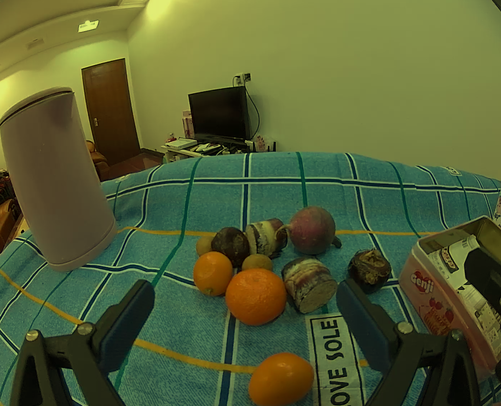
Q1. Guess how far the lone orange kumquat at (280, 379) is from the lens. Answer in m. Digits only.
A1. 0.10

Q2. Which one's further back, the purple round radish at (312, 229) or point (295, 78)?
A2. point (295, 78)

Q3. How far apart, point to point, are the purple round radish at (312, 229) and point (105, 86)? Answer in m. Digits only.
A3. 4.50

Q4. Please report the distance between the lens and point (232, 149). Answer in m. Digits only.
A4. 1.69

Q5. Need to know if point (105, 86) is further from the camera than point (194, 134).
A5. yes

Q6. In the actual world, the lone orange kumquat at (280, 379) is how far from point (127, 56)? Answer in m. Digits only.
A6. 4.82

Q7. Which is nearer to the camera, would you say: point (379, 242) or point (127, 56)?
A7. point (379, 242)

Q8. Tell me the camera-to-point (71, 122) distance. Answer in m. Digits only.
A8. 0.19

